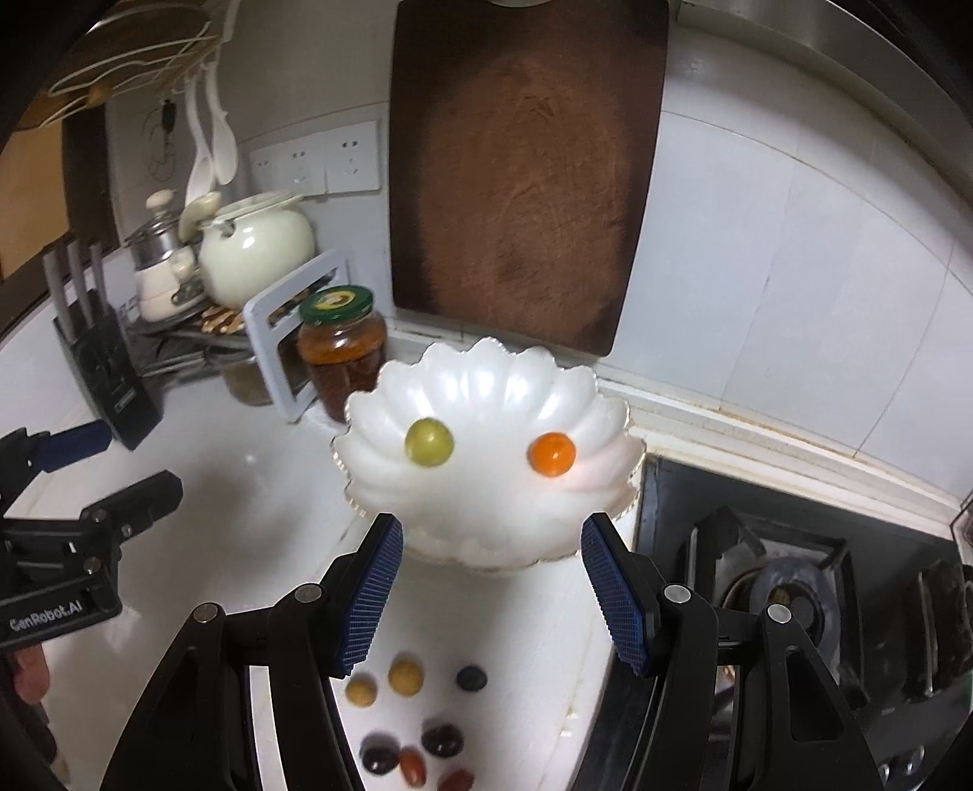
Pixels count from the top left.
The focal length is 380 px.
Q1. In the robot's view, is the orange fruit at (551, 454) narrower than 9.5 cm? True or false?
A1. true

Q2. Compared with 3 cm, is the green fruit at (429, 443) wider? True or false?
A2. true

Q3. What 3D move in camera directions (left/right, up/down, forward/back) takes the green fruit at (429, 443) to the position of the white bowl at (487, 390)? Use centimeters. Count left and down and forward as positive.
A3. (-5.2, -5.6, 9.3)

